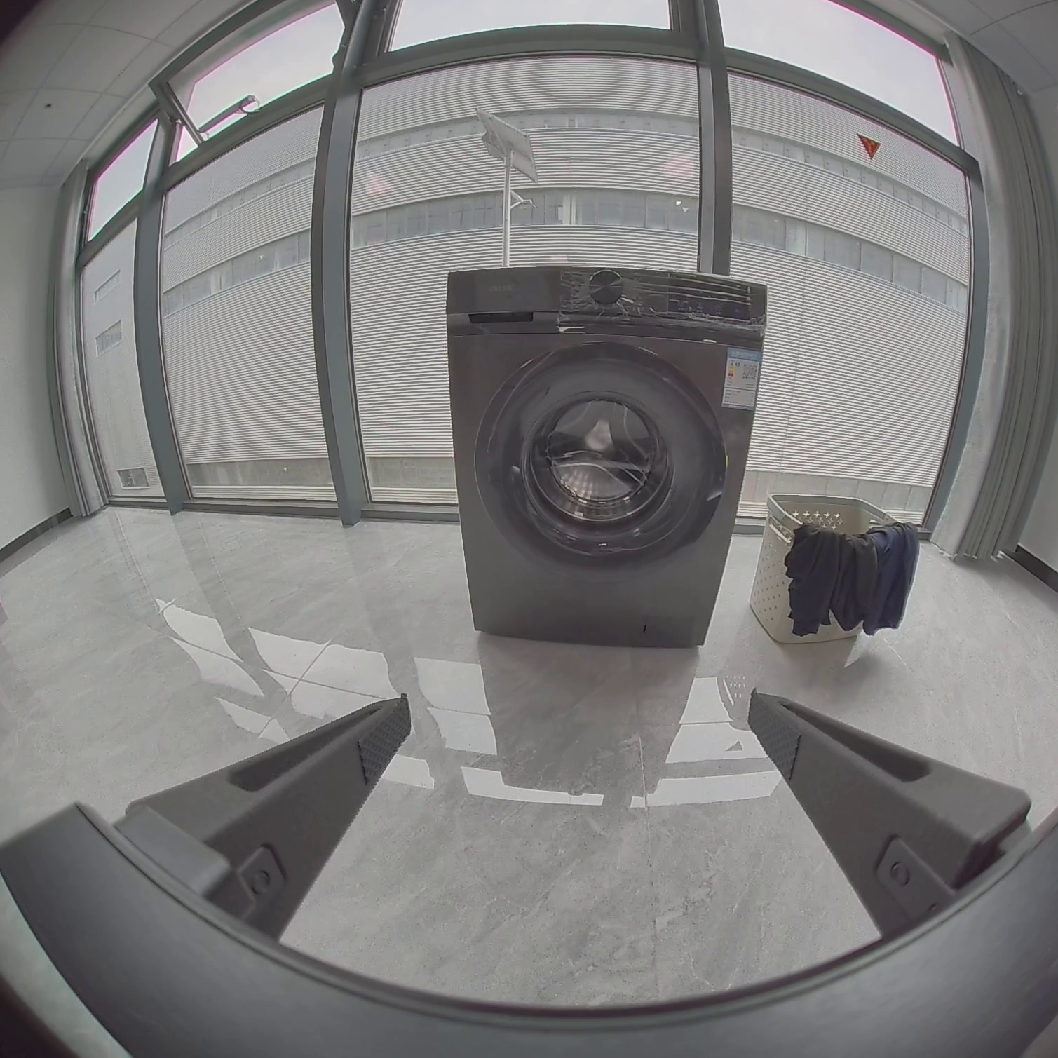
Would the grey washing machine @ (602, 390) be narrow enough for fingers opened to 100 centimeters?
[A] No
[B] Yes
Answer: [B]
Given that the basket @ (803, 510) won't move, must the grey washing machine @ (602, 390) go left or right to reach it?
[A] right
[B] left
Answer: [A]
Seen from the camera, does the grey washing machine @ (602, 390) appear closer or farther than the basket @ (803, 510)?
[A] farther
[B] closer
Answer: [B]
